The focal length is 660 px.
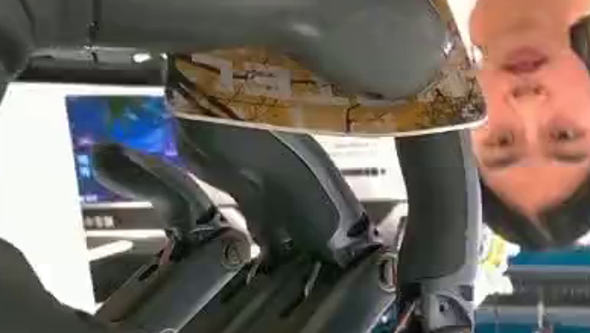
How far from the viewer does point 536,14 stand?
70.4 centimetres

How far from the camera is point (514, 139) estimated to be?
0.672 m

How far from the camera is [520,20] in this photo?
0.707 m

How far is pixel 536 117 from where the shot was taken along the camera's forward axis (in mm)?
659

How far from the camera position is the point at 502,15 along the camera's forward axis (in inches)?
28.44

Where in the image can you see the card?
(317, 96)
